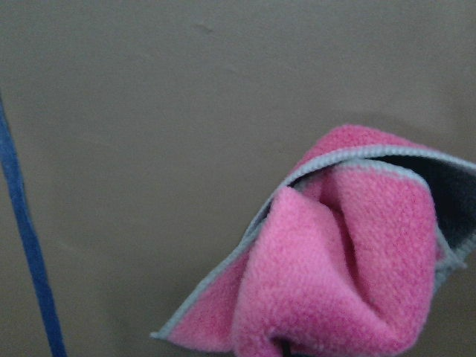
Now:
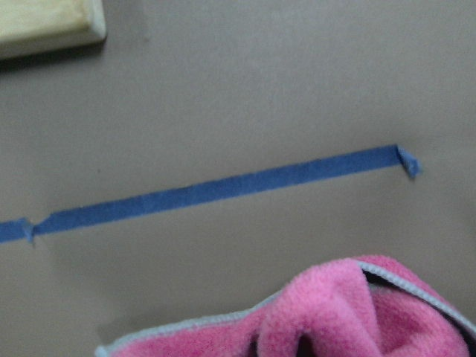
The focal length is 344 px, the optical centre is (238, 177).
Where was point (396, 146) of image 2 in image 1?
out of view
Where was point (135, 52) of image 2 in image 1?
out of view
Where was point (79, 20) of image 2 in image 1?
out of view
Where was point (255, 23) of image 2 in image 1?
out of view
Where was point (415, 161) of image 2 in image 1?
out of view
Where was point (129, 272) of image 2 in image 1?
out of view
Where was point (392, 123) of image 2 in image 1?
out of view
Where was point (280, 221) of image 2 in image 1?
out of view
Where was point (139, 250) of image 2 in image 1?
out of view
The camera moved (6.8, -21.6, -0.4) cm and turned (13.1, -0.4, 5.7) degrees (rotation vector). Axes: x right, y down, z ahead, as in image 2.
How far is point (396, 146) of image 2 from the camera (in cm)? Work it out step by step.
Same point in image 1: out of view, so can't triangulate
Depth by eye ≈ 15.8 cm
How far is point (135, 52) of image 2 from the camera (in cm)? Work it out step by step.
Same point in image 1: out of view, so can't triangulate
Depth by eye ≈ 16.0 cm
